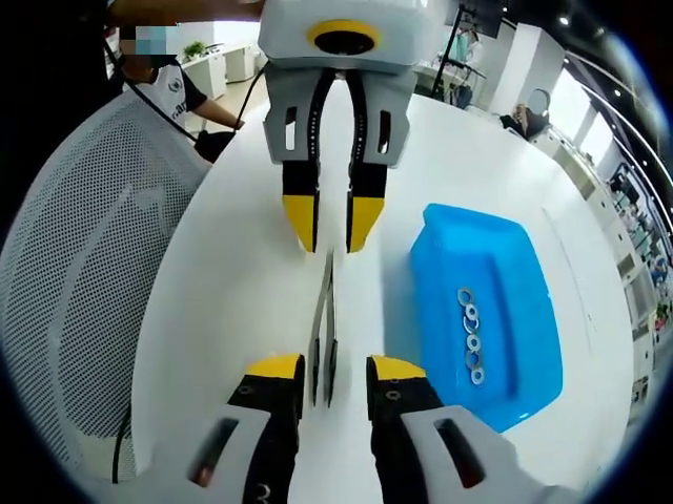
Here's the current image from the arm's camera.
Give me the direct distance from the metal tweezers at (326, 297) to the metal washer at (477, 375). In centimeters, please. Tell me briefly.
It's about 14.1 cm.
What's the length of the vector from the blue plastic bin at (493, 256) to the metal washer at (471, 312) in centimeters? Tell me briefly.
Roughly 7.5 cm.
